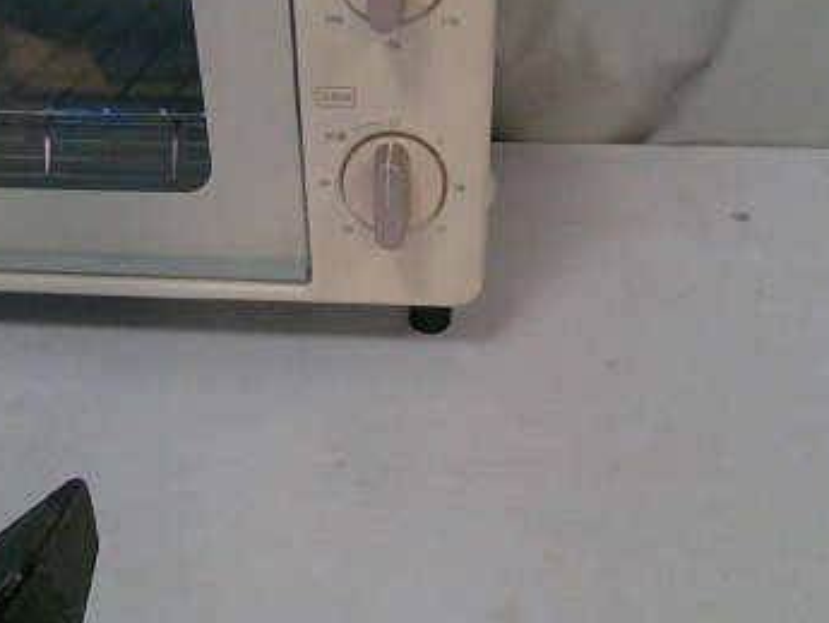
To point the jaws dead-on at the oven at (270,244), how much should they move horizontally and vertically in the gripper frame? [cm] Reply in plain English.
Move the gripper 5.4 cm to the left and 9.4 cm down.
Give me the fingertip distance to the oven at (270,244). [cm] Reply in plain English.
That's about 26.5 cm.
